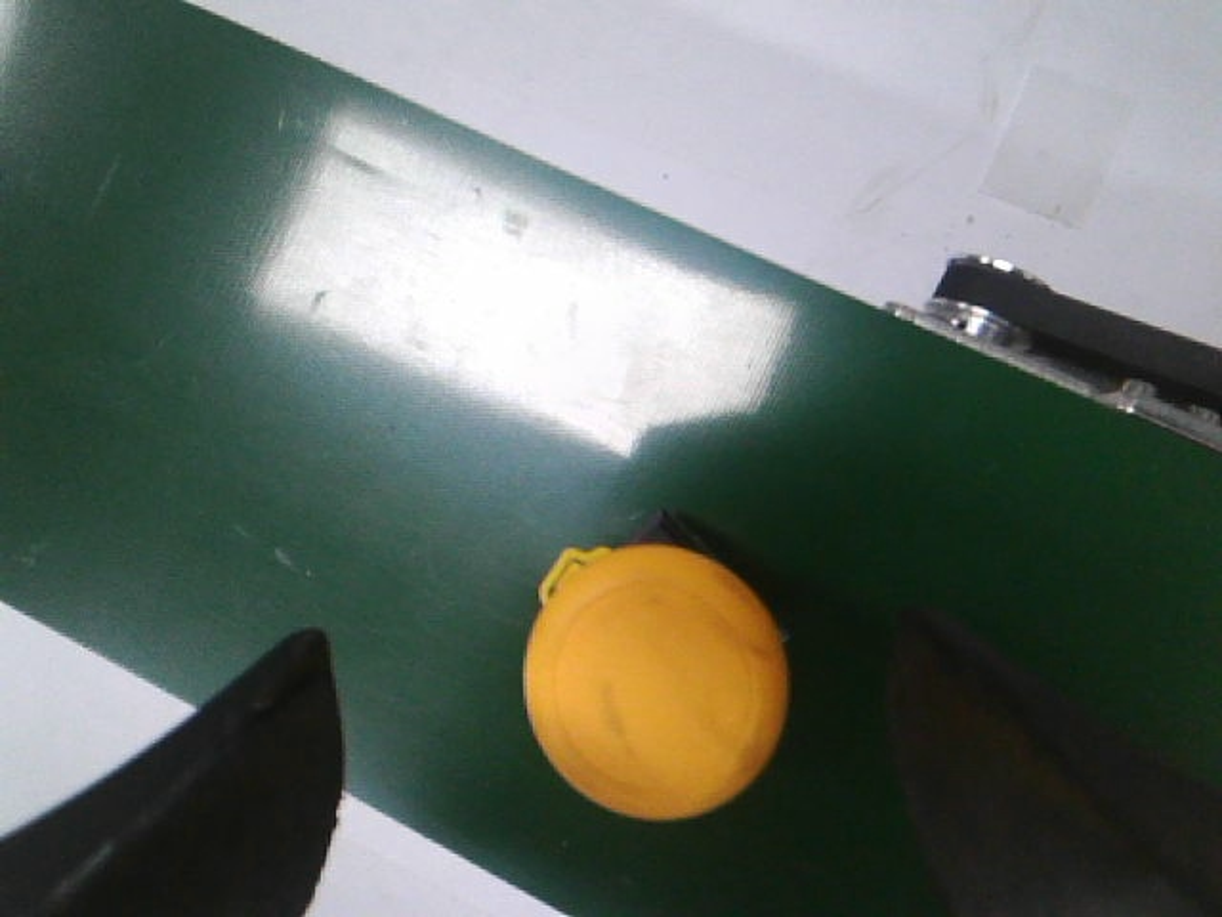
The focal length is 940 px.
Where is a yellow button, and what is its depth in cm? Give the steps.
Position in the image: (655, 654)
Edges: (656, 545), (656, 818)
Size in the image = 818 - 545 = 273 px
Real size ~ 3.7 cm
Distance from the camera = focal length * real size / size in the image = 940 * 3.7 / 273 = 12.7 cm
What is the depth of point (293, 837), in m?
0.098
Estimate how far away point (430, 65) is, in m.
0.292
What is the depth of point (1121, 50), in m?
0.272
